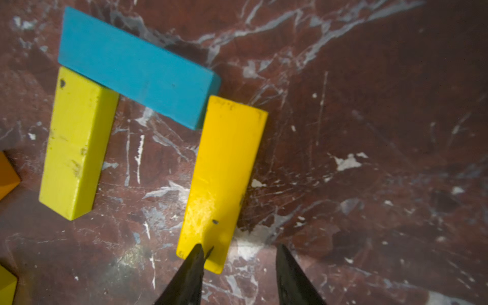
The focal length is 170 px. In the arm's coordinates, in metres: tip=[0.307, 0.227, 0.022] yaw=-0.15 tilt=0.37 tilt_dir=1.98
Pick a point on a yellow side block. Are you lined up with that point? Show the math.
Yellow side block: pixel (224, 179)
Spot straight below the gripper: (244, 234)
Gap right in the picture ≈ -0.009 m
Gap up in the picture ≈ 0.038 m
Picture right, in the arm's axes = (cos(yaw), sin(yaw)) = (cos(-0.15), sin(-0.15)) = (0.989, -0.149)
Picture up, in the arm's axes = (-sin(yaw), cos(yaw)) = (0.149, 0.989)
Move = gap right × picture right + gap up × picture up = -0.009 × (0.989, -0.149) + 0.038 × (0.149, 0.989) = (-0.003, 0.039) m
New position = tip + move = (0.307, 0.227) + (-0.003, 0.039) = (0.304, 0.266) m
Length of the move = √((-0.003)² + 0.039²) = 0.039 m
Lined up (within 0.02 m)? 0.039 ≥ 0.02, so no
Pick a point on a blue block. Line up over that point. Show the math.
Blue block: pixel (137, 68)
Spot straight below the gripper: (244, 234)
Gap right in the picture ≈ -0.055 m
Gap up in the picture ≈ 0.092 m
Picture right, in the arm's axes = (cos(yaw), sin(yaw)) = (cos(-0.15), sin(-0.15)) = (0.989, -0.149)
Picture up, in the arm's axes = (-sin(yaw), cos(yaw)) = (0.149, 0.989)
Move = gap right × picture right + gap up × picture up = -0.055 × (0.989, -0.149) + 0.092 × (0.149, 0.989) = (-0.041, 0.099) m
New position = tip + move = (0.307, 0.227) + (-0.041, 0.099) = (0.266, 0.326) m
Length of the move = √((-0.041)² + 0.099²) = 0.107 m
Lined up before the move (within 0.02 m)? 0.107 ≥ 0.02, so no
